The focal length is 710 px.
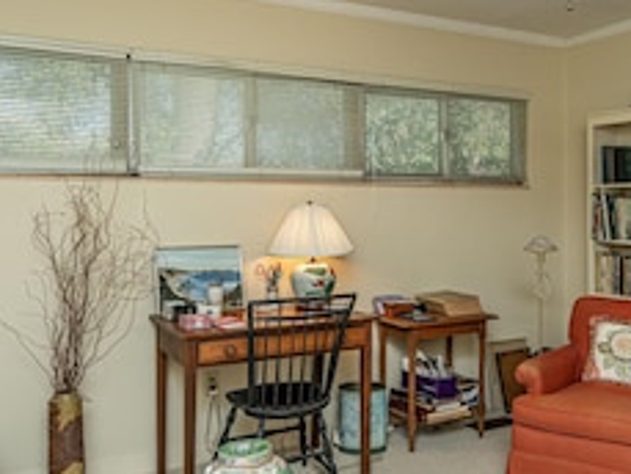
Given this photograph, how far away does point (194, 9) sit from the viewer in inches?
140

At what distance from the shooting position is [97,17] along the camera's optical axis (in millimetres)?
3367

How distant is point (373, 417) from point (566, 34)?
8.88ft

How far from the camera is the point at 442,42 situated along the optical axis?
415 cm

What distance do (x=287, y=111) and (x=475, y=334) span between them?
1.75 m

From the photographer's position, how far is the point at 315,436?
3574 mm

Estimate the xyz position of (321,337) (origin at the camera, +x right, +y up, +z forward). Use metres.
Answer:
(0.05, -0.45, 3.20)

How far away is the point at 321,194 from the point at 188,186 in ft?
2.34

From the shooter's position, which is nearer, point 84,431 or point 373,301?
point 84,431

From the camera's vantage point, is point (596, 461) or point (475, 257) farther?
point (475, 257)

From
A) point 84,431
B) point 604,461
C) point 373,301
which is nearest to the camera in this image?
point 604,461

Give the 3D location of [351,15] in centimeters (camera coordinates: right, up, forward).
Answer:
(22, 123, 389)

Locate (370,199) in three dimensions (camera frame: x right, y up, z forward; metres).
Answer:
(0.33, 0.21, 3.96)

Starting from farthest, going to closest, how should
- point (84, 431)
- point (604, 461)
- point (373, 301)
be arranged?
point (373, 301) → point (84, 431) → point (604, 461)

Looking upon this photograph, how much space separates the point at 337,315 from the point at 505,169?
1.76 meters

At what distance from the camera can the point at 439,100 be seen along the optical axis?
4.16 m

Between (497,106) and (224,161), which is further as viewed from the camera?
(497,106)

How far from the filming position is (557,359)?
317 cm

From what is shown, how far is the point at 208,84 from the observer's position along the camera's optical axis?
359cm

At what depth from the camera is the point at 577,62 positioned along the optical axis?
14.6ft

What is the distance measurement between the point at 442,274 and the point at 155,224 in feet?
5.55

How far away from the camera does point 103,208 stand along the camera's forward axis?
134 inches

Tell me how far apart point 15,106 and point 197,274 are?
109 centimetres
